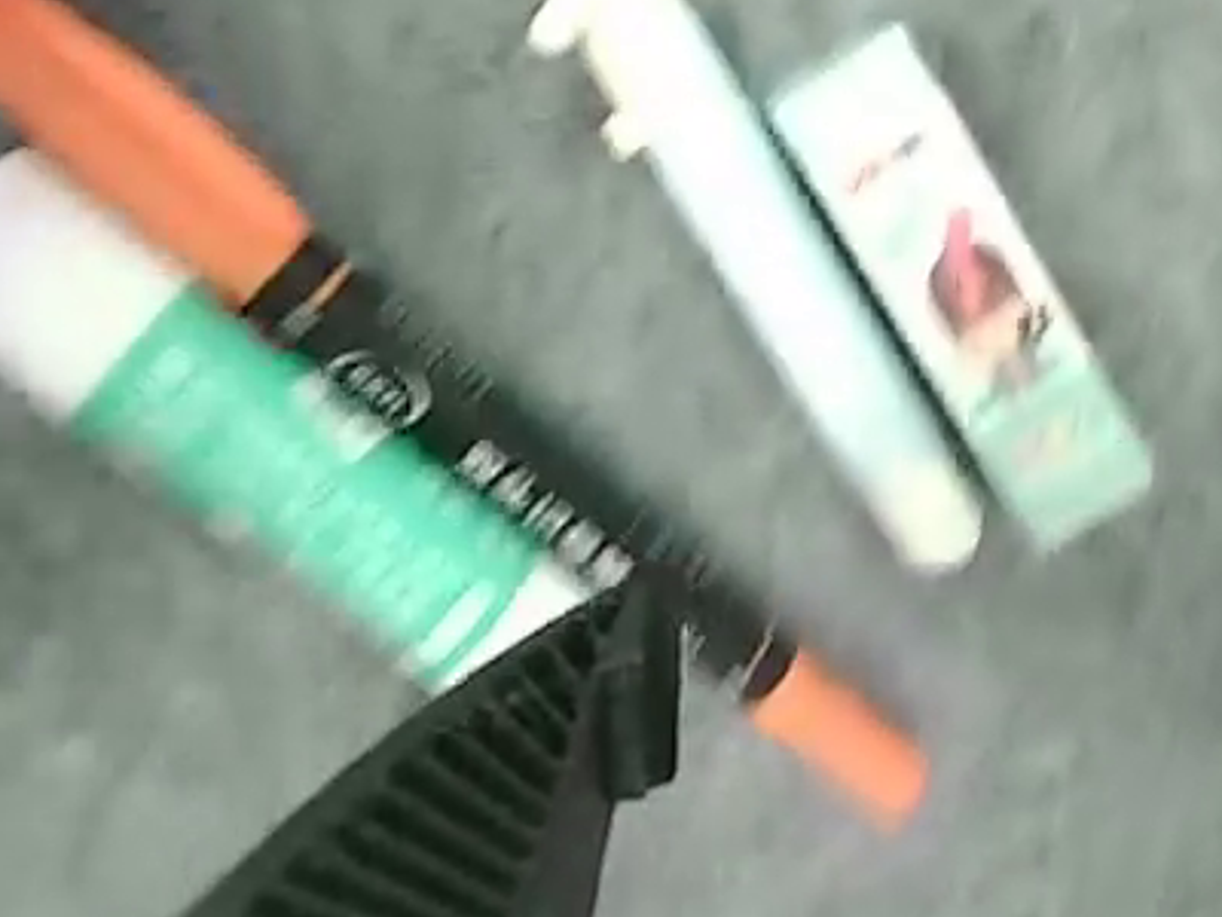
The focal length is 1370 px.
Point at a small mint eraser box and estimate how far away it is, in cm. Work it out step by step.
Position in the image: (878, 145)
Edge pixels: (829, 61), (1107, 519)
Apparent size = √((1107 - 829)² + (519 - 61)²) = 536 px
Real size ≈ 6.3 cm
Distance from the camera = focal length · real size / apparent size = 1370 · 6.3 / 536 = 16.1 cm
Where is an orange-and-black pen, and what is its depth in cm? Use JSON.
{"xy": [93, 102], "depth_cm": 13.8}
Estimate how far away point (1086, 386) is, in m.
0.157
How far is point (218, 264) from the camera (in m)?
0.144
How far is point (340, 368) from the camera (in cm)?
15.0
